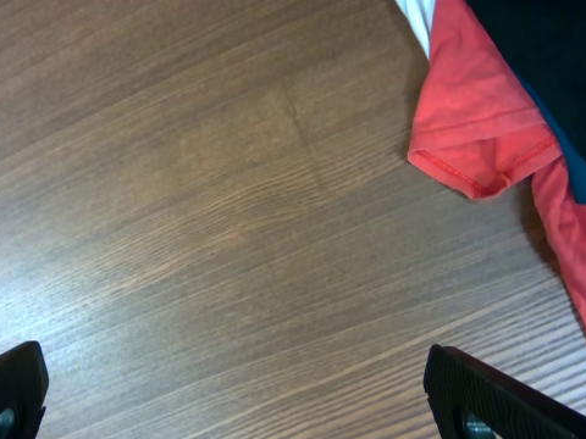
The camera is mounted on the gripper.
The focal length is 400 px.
[request] State the distance between the gripper fingertips and the black garment at <567, 40>. Tell me briefly.
[reply] Right now, the black garment at <567, 40> is 0.330 m from the gripper tips.
